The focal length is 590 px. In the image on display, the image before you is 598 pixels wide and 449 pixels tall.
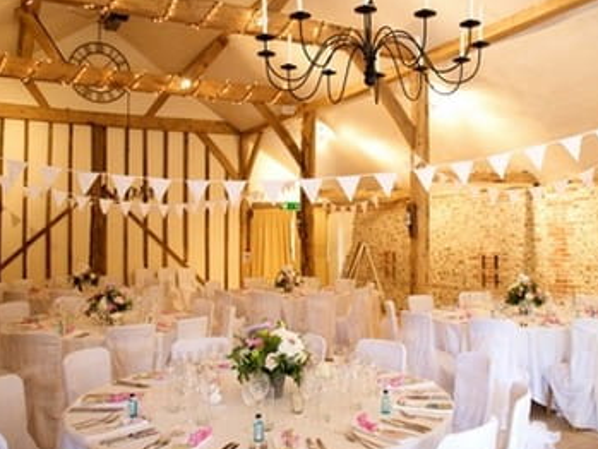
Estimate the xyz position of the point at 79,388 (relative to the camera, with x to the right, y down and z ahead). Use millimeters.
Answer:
(-1247, 931, 3432)

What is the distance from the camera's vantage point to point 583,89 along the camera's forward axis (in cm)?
616

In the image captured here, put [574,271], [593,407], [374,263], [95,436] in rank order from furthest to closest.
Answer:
[374,263] → [574,271] → [593,407] → [95,436]

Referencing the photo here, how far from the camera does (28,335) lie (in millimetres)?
4491

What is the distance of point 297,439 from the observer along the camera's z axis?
7.73ft

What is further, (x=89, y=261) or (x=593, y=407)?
(x=89, y=261)

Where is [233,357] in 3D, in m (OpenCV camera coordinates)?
(-0.31, 0.64, 2.88)

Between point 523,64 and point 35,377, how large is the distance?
556 centimetres

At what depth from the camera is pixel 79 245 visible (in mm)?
12059

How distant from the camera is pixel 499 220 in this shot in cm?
924

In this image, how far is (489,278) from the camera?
9.41 meters

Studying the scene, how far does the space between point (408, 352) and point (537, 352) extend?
1071mm

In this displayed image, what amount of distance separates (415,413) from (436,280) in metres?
7.99

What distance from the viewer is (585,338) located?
4720mm

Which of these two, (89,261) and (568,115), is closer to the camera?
(568,115)

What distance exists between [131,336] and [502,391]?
2719mm

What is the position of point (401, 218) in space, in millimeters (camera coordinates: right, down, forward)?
(1916, -114, 10974)

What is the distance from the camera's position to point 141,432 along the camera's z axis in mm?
2464

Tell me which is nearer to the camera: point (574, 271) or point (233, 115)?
point (574, 271)

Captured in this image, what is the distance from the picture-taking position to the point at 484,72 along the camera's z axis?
682cm

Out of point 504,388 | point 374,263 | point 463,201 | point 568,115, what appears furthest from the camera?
point 374,263

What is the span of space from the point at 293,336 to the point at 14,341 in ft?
8.98

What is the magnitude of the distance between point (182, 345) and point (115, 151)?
9.30 m
